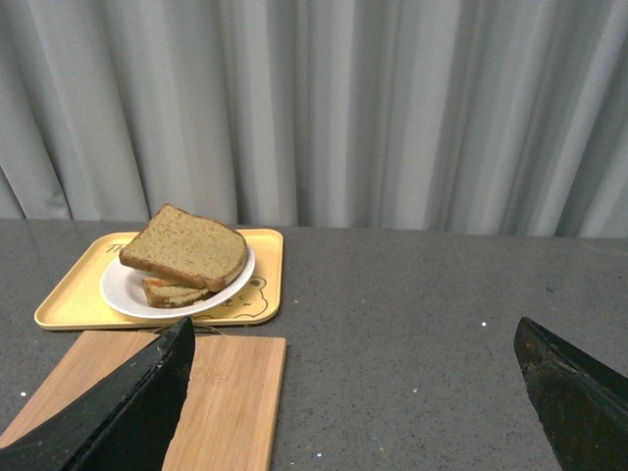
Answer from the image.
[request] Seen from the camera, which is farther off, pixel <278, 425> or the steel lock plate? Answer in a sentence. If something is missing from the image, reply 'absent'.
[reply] absent
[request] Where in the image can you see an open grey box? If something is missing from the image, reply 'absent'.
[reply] absent
